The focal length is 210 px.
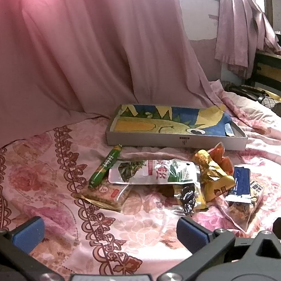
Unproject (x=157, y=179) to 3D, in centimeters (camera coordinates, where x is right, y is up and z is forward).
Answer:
(3.1, -6.6, 35.5)

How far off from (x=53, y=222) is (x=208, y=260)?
24.9 centimetres

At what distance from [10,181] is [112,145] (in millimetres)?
249

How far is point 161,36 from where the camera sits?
72.3cm

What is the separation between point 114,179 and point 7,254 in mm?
298

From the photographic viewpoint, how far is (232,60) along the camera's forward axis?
0.913 meters

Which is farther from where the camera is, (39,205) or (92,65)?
(92,65)

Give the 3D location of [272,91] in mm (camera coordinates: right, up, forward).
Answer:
(708, 284, 926)

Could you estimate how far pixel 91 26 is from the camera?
595 millimetres

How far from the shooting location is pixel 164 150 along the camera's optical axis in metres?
0.481

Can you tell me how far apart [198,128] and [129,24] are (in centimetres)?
41.2

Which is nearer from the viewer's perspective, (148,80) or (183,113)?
(183,113)

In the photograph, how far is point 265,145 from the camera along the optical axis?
54.3 cm

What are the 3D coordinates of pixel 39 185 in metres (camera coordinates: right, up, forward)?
(-0.186, -0.080, 0.346)

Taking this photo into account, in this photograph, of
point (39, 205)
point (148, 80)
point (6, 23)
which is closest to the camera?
point (39, 205)

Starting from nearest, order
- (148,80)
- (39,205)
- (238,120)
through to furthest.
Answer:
(39,205) < (238,120) < (148,80)

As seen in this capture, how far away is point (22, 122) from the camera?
1.733ft

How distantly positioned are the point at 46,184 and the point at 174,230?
23.8 cm

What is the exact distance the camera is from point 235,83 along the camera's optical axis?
3.528 ft

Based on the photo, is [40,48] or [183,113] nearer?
[40,48]

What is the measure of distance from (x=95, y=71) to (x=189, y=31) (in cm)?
49.4

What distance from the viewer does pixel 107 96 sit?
2.316ft

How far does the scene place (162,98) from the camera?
0.801m
